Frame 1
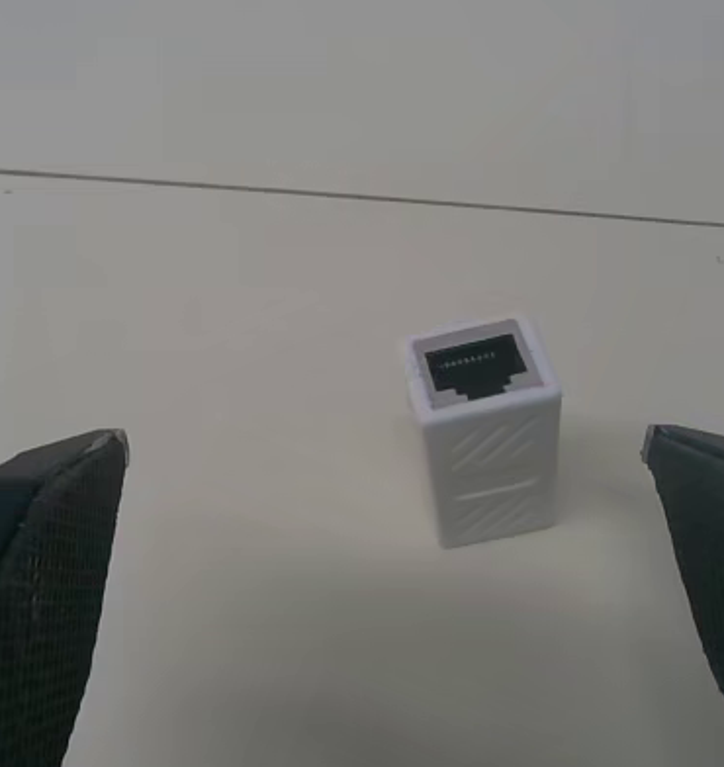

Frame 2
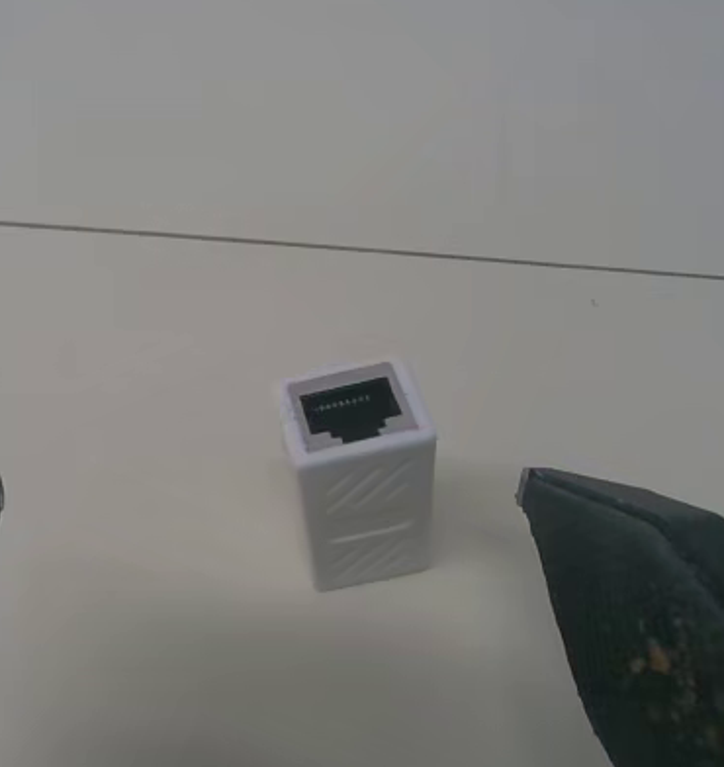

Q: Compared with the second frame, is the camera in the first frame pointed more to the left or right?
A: Left.
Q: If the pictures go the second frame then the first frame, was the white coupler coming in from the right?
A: No.
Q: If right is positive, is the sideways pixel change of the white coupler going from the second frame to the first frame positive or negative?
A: Positive.
